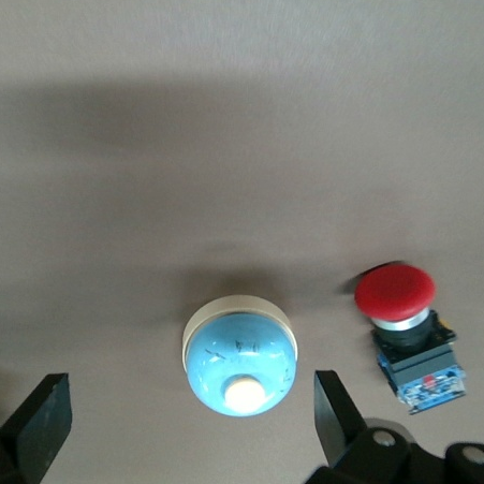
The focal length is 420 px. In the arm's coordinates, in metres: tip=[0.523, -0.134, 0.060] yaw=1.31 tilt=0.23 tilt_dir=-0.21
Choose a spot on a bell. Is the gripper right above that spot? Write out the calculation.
Bell: pixel (239, 362)
Where the gripper would land: (196, 295)
Gap right in the image ≈ 0.021 m
Gap up in the image ≈ -0.019 m
Image right, in the arm's axes = (cos(yaw), sin(yaw)) = (cos(1.31), sin(1.31)) = (0.258, 0.966)
Image up, in the arm's axes = (-sin(yaw), cos(yaw)) = (-0.966, 0.258)
Move = gap right × image right + gap up × image up = 0.021 × (0.258, 0.966) + (-0.019) × (-0.966, 0.258) = (0.024, 0.015) m
Target = tip + move = (0.523, -0.134) + (0.024, 0.015) = (0.547, -0.119) m
Distance to move = √(0.024² + 0.015²) = 0.028 m
Lined up (within 0.02 m)? 0.028 ≥ 0.02, so no
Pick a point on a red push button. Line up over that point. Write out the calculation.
Red push button: pixel (408, 339)
Where the gripper would land: (196, 295)
Gap right in the image ≈ 0.106 m
Gap up in the image ≈ -0.012 m
Image right, in the arm's axes = (cos(yaw), sin(yaw)) = (cos(1.31), sin(1.31)) = (0.258, 0.966)
Image up, in the arm's axes = (-sin(yaw), cos(yaw)) = (-0.966, 0.258)
Move = gap right × image right + gap up × image up = 0.106 × (0.258, 0.966) + (-0.012) × (-0.966, 0.258) = (0.039, 0.099) m
Target = tip + move = (0.523, -0.134) + (0.039, 0.099) = (0.562, -0.035) m
Distance to move = √(0.039² + 0.099²) = 0.106 m
Lined up already (within 0.02 m)? 0.106 ≥ 0.02, so no
